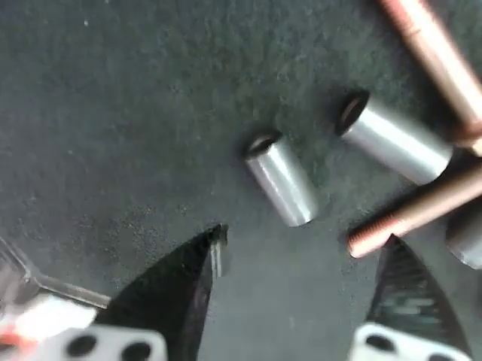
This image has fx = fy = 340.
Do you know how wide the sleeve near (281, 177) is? 1.8cm
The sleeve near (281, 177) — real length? 4.2cm
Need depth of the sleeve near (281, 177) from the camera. 13.6cm
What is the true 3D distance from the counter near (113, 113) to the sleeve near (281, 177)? 7.4cm
